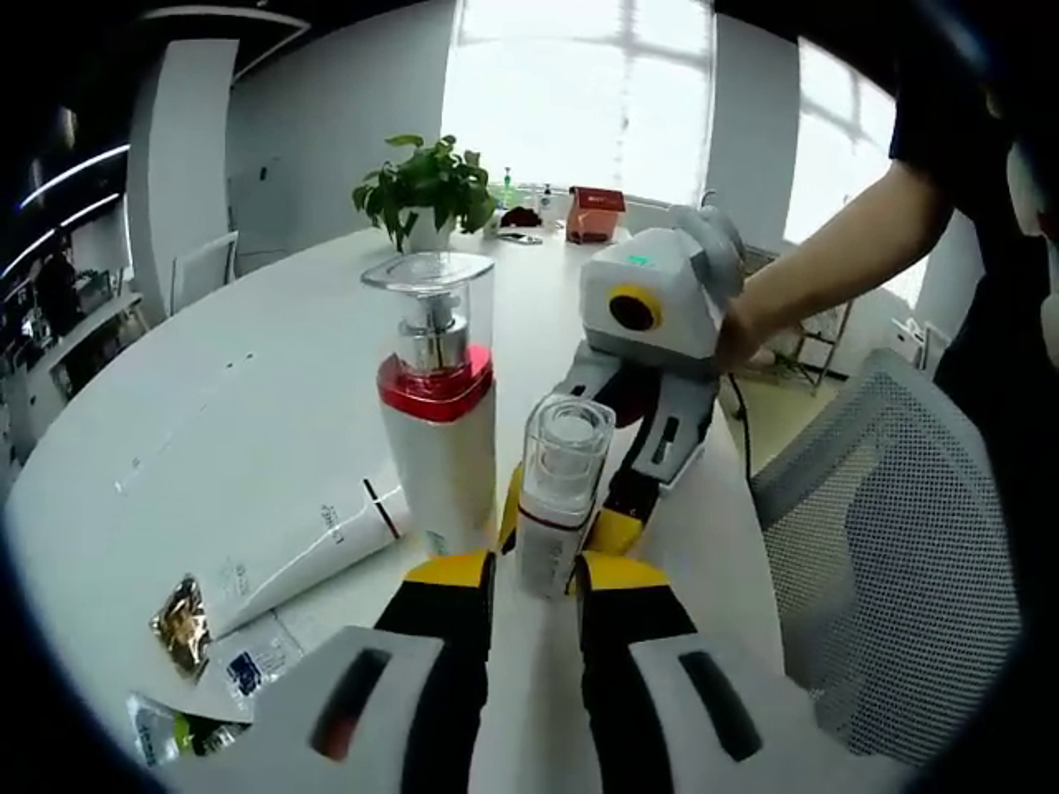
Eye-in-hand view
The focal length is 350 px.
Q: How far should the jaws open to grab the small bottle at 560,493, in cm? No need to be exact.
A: 3 cm
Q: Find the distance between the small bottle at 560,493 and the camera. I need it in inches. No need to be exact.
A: 5 in
